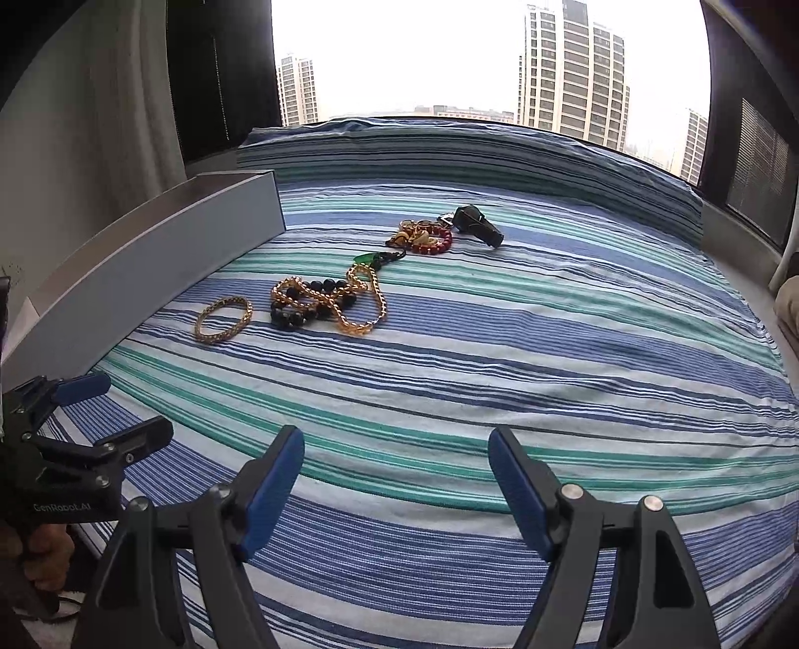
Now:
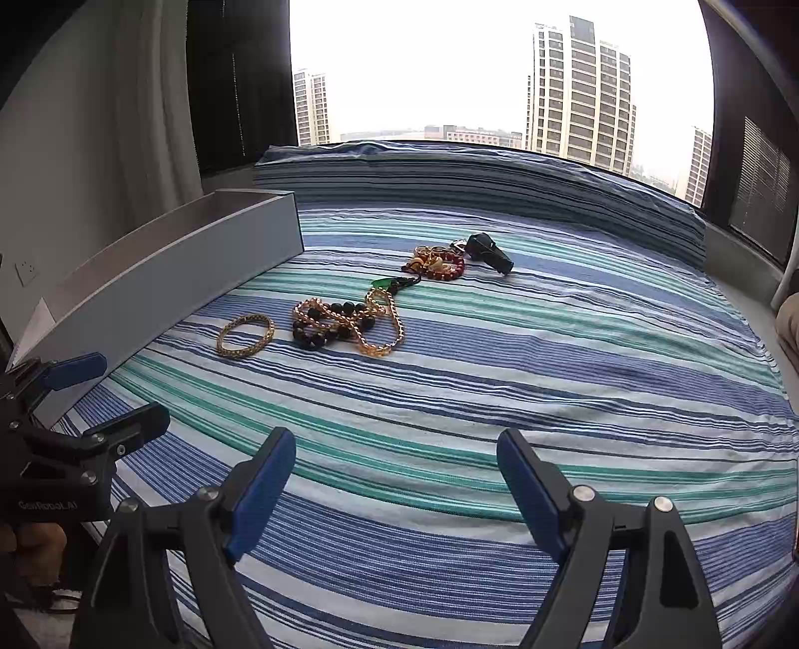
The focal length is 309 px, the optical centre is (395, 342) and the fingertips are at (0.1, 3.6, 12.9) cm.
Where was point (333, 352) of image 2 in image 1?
[312, 332]
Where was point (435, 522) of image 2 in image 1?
[420, 515]
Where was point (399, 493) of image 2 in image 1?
[381, 484]
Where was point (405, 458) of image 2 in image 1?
[387, 444]
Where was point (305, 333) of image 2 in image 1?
[283, 314]
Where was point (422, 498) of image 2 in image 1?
[405, 489]
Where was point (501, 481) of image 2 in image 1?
[490, 471]
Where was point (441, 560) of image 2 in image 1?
[427, 556]
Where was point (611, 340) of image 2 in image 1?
[608, 315]
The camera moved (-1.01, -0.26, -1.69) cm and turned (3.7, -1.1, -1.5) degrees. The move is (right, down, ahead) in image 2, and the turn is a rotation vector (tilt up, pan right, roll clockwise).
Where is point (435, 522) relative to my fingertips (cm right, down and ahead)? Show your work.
Same point in image 1: (420, 515)
Lens distortion: too large to triangulate
Estimated depth ≈ 16.1 cm
Right of the camera ≈ 2.4 cm
Down from the camera ≈ 10.8 cm
Offset = (right, down, depth) - fingertips = (2.4, 10.8, 16.1) - (0.1, 3.6, 12.9) = (2.3, 7.2, 3.2) cm
Is that point where the fingertips would close? no
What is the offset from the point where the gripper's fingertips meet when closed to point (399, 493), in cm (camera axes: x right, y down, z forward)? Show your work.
Same point in image 1: (381, 484)
Lens distortion: too large to triangulate
Estimated depth ≈ 17.6 cm
Right of the camera ≈ 0.3 cm
Down from the camera ≈ 9.4 cm
Offset = (right, down, depth) - fingertips = (0.3, 9.4, 17.6) - (0.1, 3.6, 12.9) = (0.2, 5.8, 4.7) cm
Is that point where the fingertips would close? no
